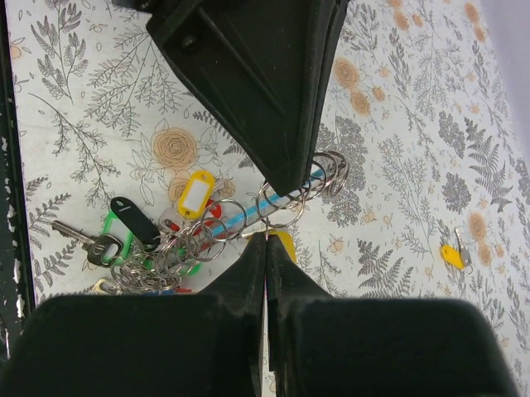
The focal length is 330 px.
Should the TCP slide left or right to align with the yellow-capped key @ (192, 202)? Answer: left
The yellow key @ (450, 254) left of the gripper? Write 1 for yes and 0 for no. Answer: 0
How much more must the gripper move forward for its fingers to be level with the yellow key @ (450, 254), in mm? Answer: 134 millimeters
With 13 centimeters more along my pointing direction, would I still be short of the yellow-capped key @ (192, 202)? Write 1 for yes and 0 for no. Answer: 0
